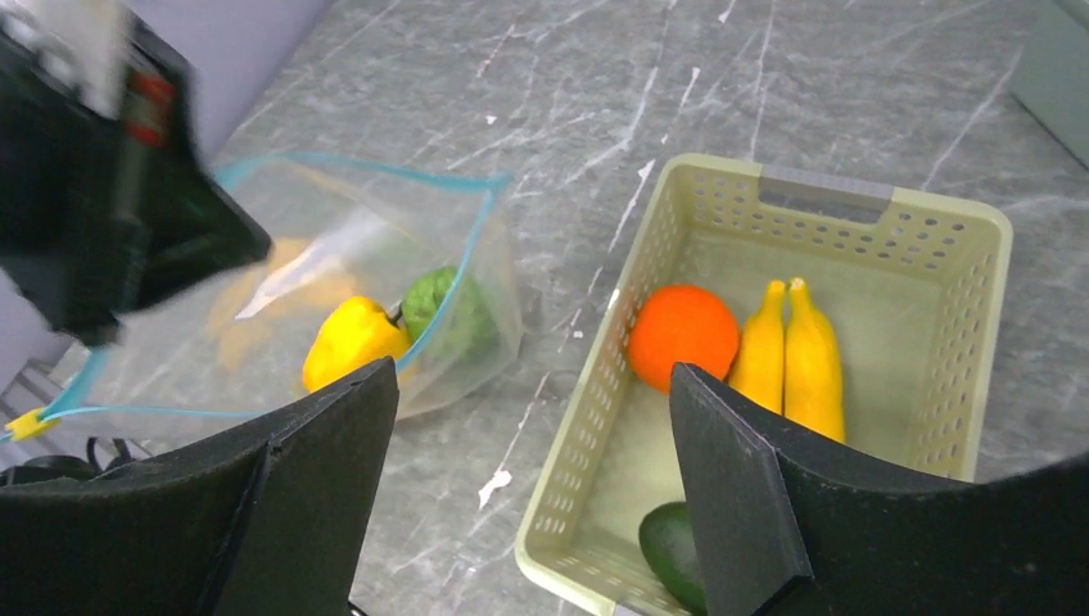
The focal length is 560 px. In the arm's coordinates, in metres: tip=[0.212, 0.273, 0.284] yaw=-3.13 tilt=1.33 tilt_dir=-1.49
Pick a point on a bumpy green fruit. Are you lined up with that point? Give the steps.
Bumpy green fruit: at (425, 297)
Where the gripper would land if it went straight down: (656, 498)
Gap right in the picture ~ -0.151 m
Gap up in the picture ~ 0.140 m
Picture right, in the arm's axes = (cos(yaw), sin(yaw)) = (cos(-3.13), sin(-3.13)) = (-1.000, -0.012)
Picture up, in the arm's axes = (-sin(yaw), cos(yaw)) = (0.012, -1.000)
Move = gap right * picture right + gap up * picture up = -0.151 * (-1.000, -0.012) + 0.140 * (0.012, -1.000) = (0.153, -0.138) m
Goal = tip + move = (0.212, 0.273) + (0.153, -0.138) = (0.365, 0.135) m
Length of the move = sqrt(0.153**2 + (-0.138)**2) = 0.206 m
Lined up (within 0.02 m)? 0.206 >= 0.02, so no
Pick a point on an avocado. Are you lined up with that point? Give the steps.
Avocado: at (674, 547)
Where the gripper would land if it went straight down: (656, 498)
Gap right in the picture ~ 0.015 m
Gap up in the picture ~ -0.034 m
Picture right, in the arm's axes = (cos(yaw), sin(yaw)) = (cos(-3.13), sin(-3.13)) = (-1.000, -0.012)
Picture up, in the arm's axes = (-sin(yaw), cos(yaw)) = (0.012, -1.000)
Move = gap right * picture right + gap up * picture up = 0.015 * (-1.000, -0.012) + (-0.034) * (0.012, -1.000) = (-0.015, 0.034) m
Goal = tip + move = (0.212, 0.273) + (-0.015, 0.034) = (0.197, 0.307) m
Length of the move = sqrt((-0.015)**2 + 0.034**2) = 0.037 m
Lined up (within 0.02 m)? 0.037 >= 0.02, so no
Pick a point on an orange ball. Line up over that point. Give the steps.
Orange ball: at (682, 329)
Where the gripper would land if it went straight down: (656, 498)
Gap right in the picture ~ 0.033 m
Gap up in the picture ~ 0.094 m
Picture right, in the arm's axes = (cos(yaw), sin(yaw)) = (cos(-3.13), sin(-3.13)) = (-1.000, -0.012)
Picture up, in the arm's axes = (-sin(yaw), cos(yaw)) = (0.012, -1.000)
Move = gap right * picture right + gap up * picture up = 0.033 * (-1.000, -0.012) + 0.094 * (0.012, -1.000) = (-0.032, -0.094) m
Goal = tip + move = (0.212, 0.273) + (-0.032, -0.094) = (0.180, 0.179) m
Length of the move = sqrt((-0.032)**2 + (-0.094)**2) = 0.099 m
Lined up before moving (within 0.02 m)? 0.099 >= 0.02, so no
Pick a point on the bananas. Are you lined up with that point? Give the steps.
Bananas: at (796, 353)
Where the gripper would land if it went straight down: (656, 498)
Gap right in the picture ~ 0.102 m
Gap up in the picture ~ 0.082 m
Picture right, in the arm's axes = (cos(yaw), sin(yaw)) = (cos(-3.13), sin(-3.13)) = (-1.000, -0.012)
Picture up, in the arm's axes = (-sin(yaw), cos(yaw)) = (0.012, -1.000)
Move = gap right * picture right + gap up * picture up = 0.102 * (-1.000, -0.012) + 0.082 * (0.012, -1.000) = (-0.101, -0.083) m
Goal = tip + move = (0.212, 0.273) + (-0.101, -0.083) = (0.111, 0.190) m
Length of the move = sqrt((-0.101)**2 + (-0.083)**2) = 0.131 m
Lined up (within 0.02 m)? 0.131 >= 0.02, so no
